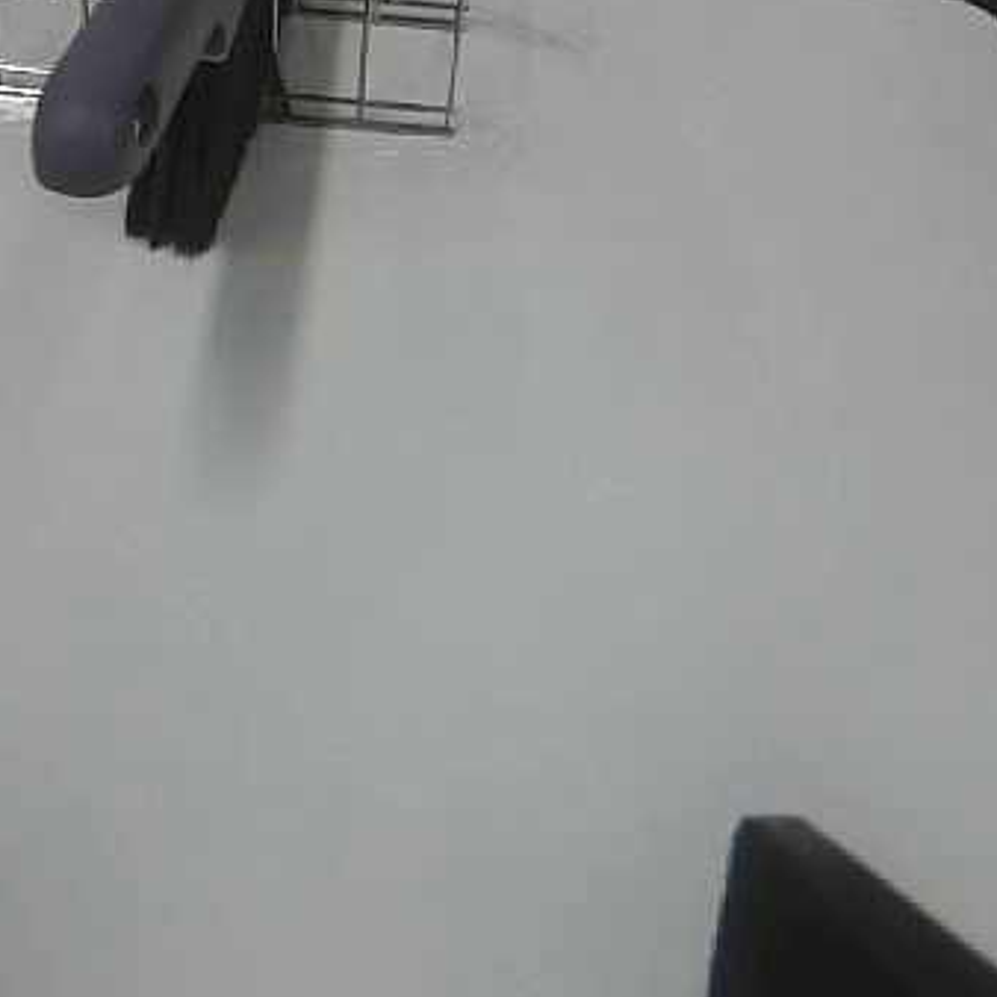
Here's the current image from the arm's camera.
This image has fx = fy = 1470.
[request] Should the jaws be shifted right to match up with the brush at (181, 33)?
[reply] no
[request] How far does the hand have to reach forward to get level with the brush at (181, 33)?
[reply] 31.4 cm in the pointing direction.
